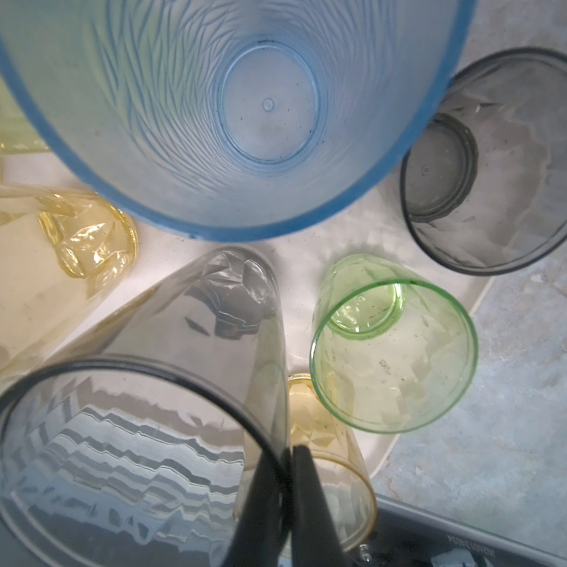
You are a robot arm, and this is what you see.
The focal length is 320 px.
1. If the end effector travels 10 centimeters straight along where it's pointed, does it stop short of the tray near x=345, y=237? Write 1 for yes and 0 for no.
1
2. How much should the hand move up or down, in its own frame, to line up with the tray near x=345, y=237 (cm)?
up: 2.1
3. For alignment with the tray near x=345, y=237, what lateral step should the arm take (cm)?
right: 3.5
